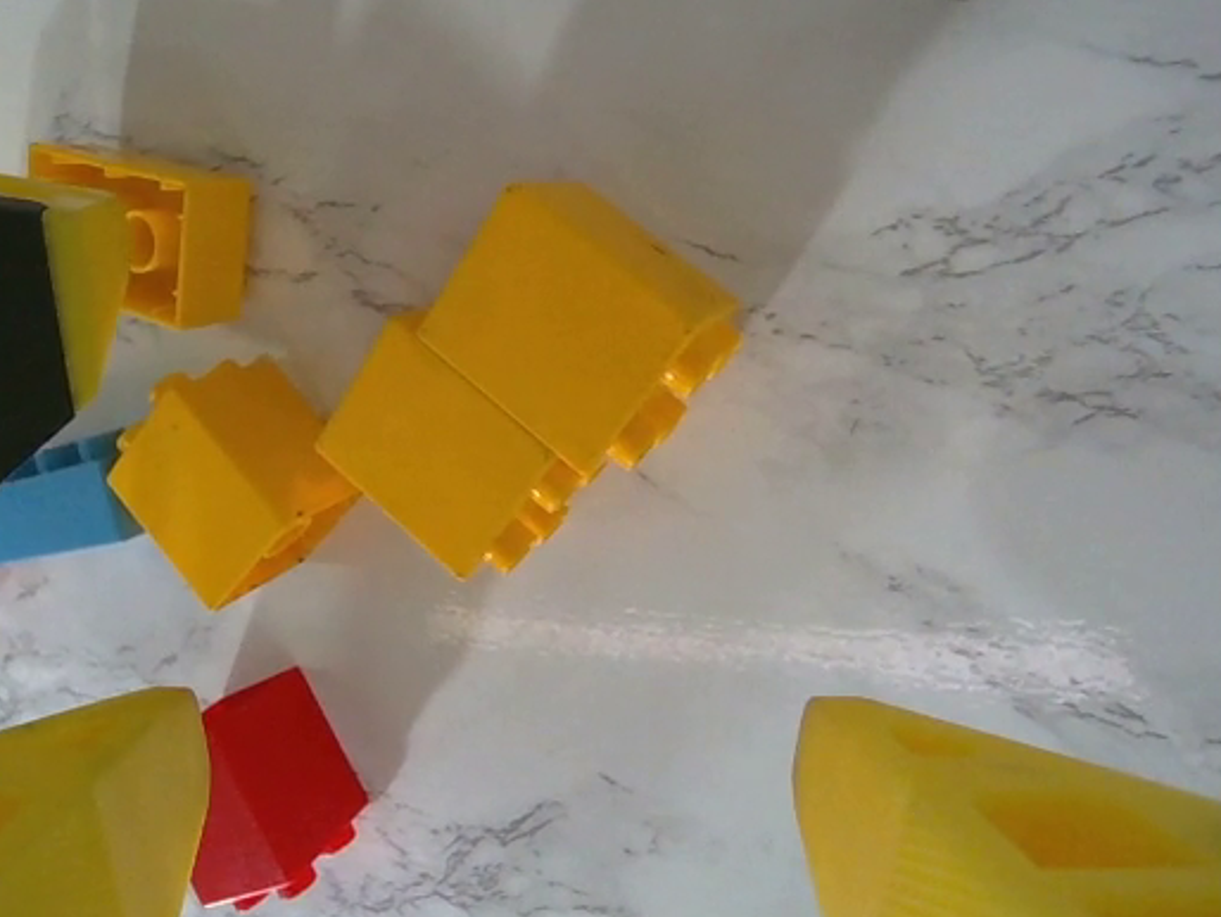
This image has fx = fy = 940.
(1) If the photo were rotated 180 degrees, would the yellow brick seen at <573, 319> be to the right or left of the long blue lego seen at <55, 504>?
[A] left [B] right
Solution: A
(2) If this photo were rotated 90 degrees clockwise, would the yellow lego seen at <224, 478> end up nearer the top or bottom?
[A] bottom [B] top
Solution: B
(3) Suppose the image is mirrored so that its left and right trade places. Is the red lego seen at <288, 794> then on the right or left side?
[A] right [B] left
Solution: A
(4) With pixel rows counted downward from the top edge, which has the smaller row number, the yellow brick seen at <573, 319> or the yellow lego seen at <224, 478>?
[A] the yellow lego [B] the yellow brick
Solution: B
